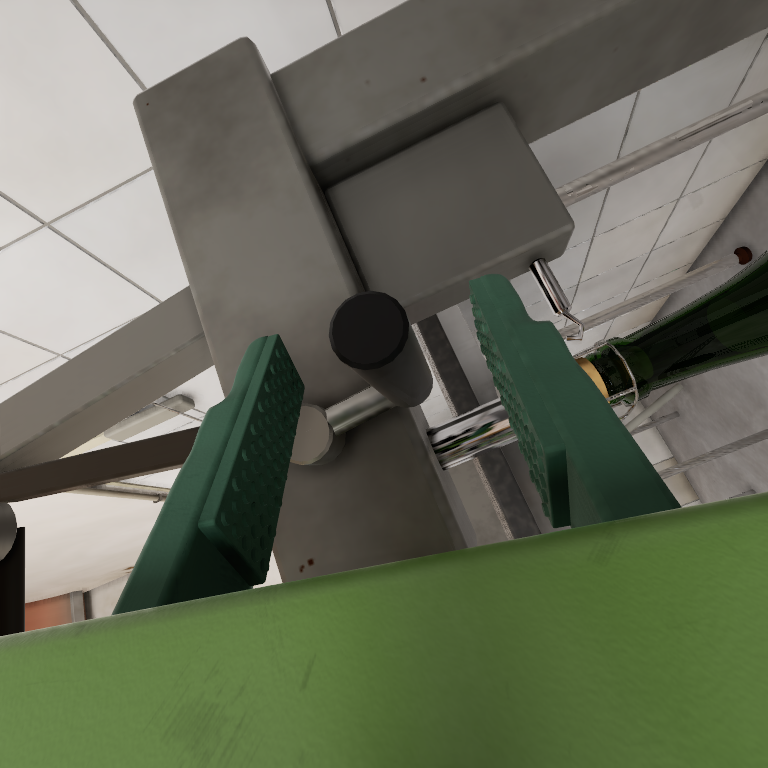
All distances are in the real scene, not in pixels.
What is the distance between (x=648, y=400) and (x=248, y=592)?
240.9 cm

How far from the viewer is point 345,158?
0.247 metres

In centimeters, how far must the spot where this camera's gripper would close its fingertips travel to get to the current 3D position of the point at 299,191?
11.4

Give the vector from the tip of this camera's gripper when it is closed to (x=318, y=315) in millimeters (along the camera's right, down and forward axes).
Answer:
(-29, -12, 60)

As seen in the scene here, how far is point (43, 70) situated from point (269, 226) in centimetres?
39.2

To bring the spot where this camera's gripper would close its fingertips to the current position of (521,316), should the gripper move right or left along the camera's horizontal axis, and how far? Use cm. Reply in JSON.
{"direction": "right", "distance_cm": 3.4}

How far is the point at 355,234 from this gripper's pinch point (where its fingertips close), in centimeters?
12.5

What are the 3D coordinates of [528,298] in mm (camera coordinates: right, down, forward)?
(391, -232, 1198)

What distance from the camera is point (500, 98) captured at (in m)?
0.250

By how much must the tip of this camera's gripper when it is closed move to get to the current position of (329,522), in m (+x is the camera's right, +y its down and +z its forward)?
(-0.022, 0.078, 0.041)

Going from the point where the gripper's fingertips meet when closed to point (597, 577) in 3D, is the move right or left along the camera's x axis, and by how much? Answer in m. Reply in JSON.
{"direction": "right", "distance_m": 0.021}

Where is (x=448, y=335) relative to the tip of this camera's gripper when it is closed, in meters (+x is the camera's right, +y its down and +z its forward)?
(0.095, -0.051, 0.496)

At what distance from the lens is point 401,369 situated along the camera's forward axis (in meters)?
0.115

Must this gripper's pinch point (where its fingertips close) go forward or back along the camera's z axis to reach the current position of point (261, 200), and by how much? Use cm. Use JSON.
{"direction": "forward", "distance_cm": 7.8}

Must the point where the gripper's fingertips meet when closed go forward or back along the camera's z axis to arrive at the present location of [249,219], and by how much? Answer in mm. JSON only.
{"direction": "forward", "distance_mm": 77}

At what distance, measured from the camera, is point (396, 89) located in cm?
23.7

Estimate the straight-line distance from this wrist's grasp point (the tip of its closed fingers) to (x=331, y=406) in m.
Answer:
0.047

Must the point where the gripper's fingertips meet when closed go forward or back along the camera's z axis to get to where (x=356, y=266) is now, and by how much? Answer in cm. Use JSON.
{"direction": "forward", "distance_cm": 10.3}

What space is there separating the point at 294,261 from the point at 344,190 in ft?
0.238

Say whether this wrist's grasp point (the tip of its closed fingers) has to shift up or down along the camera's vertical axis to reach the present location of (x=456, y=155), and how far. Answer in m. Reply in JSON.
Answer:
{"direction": "up", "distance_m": 0.109}
